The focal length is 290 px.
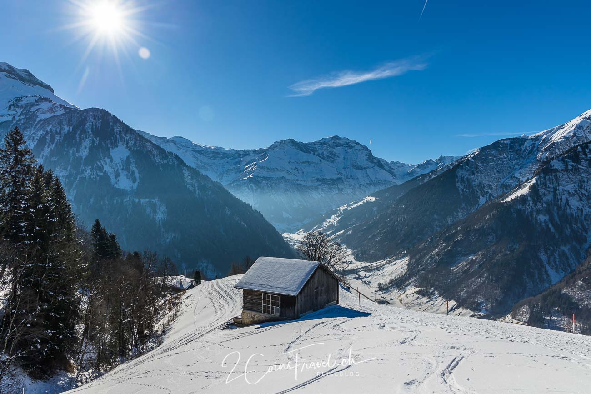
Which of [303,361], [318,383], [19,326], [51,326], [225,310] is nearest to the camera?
[318,383]

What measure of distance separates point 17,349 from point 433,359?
28364 millimetres

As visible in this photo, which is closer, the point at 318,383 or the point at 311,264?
the point at 318,383

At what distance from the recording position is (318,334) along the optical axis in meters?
21.7

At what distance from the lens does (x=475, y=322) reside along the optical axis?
87.4 ft

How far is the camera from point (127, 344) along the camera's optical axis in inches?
1259

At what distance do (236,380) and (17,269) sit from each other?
18.6 meters

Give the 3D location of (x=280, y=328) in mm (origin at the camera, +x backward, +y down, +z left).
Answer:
(-24891, 11176, 1291)

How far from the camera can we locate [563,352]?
1538cm

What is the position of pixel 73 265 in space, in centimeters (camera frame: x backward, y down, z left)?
(-2639, 617, 1992)

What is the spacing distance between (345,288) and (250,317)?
117 feet

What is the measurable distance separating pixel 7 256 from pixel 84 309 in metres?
14.4

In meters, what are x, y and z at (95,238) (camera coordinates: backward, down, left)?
(-49.72, 7.08, 33.83)

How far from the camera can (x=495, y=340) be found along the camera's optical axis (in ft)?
57.5

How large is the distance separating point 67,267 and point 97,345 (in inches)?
334

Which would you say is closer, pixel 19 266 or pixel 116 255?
pixel 19 266

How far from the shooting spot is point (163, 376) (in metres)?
17.4

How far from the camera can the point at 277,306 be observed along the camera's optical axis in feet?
97.4

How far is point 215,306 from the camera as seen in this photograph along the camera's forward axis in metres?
43.2

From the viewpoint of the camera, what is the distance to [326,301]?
34219mm

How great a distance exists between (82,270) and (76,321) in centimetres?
476

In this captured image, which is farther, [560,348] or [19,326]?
[19,326]

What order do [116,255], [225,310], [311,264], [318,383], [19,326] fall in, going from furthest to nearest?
[116,255] → [225,310] → [311,264] → [19,326] → [318,383]
